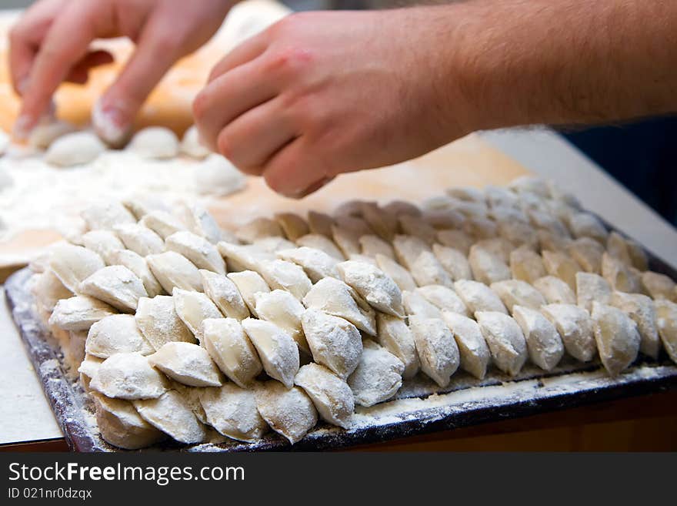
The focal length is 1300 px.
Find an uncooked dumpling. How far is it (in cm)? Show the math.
Location: (286, 410)
Edge pixels: (259, 387), (309, 430)
Size in the image = √((309 - 259)² + (430 - 387)²) = 66 px
Physical size ≈ 3.5 cm
Depth = focal length · physical size / size in the image = 1300 · 3.5 / 66 = 68.9 cm
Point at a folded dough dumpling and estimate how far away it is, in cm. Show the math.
Location: (128, 377)
Edge pixels: (95, 374), (167, 383)
Size in the image = √((167 - 95)² + (383 - 374)²) = 73 px
Physical size ≈ 3.7 cm
Depth = focal length · physical size / size in the image = 1300 · 3.7 / 73 = 65.9 cm
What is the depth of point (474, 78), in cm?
78.3
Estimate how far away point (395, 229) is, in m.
0.866
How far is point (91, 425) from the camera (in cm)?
69.0
